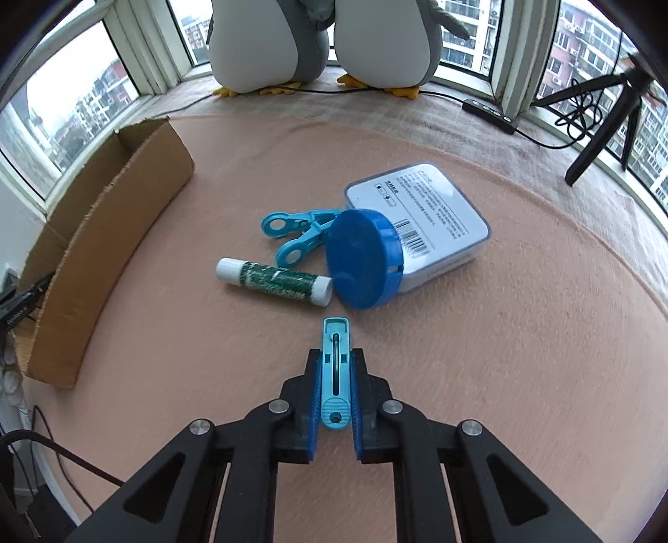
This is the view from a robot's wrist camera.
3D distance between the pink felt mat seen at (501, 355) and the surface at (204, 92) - 559 mm
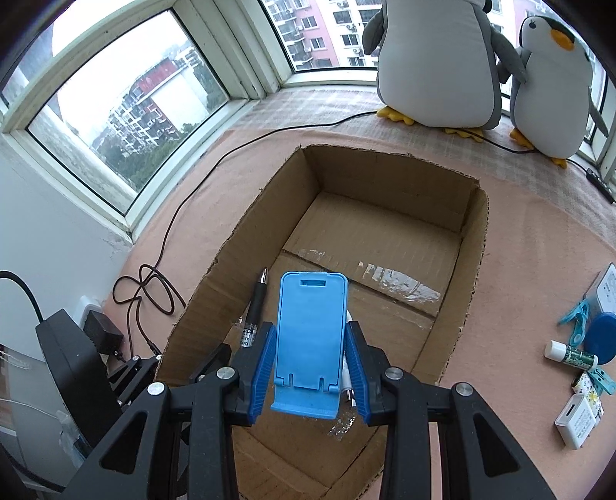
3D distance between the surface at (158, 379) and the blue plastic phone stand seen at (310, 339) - 145 mm
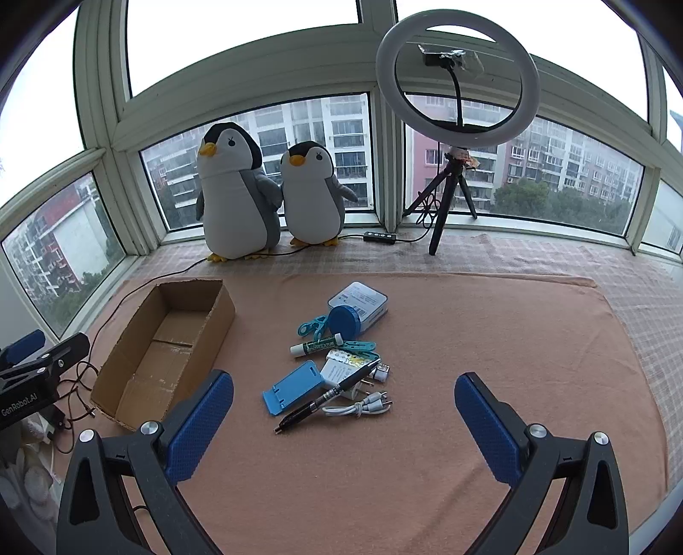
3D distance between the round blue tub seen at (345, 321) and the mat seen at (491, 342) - 215 mm
